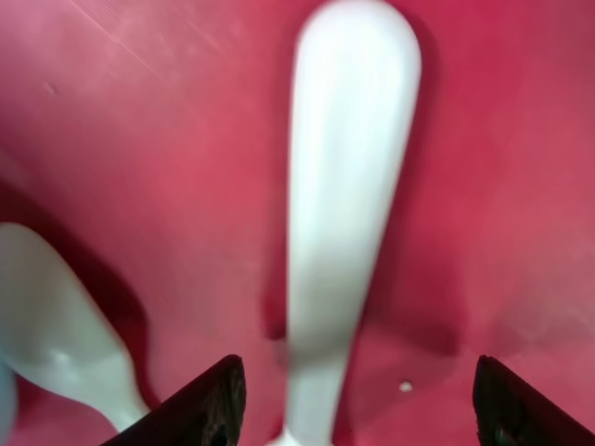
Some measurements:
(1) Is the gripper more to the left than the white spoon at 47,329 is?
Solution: nope
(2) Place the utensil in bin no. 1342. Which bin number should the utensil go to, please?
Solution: Bin no. 1342
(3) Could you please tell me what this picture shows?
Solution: It shows a close view of a long white handle-like object and a pale spoon-shaped utensil on a shiny red surface, with two dark gripper tips at the bottom edge.
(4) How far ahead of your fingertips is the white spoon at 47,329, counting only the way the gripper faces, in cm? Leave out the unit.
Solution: 1.0
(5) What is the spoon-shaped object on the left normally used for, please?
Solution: It is normally used for scooping, stirring or eating food.
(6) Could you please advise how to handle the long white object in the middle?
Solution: Grip it gently across its narrow sides and lift slowly so that it doesn't bend or slip.
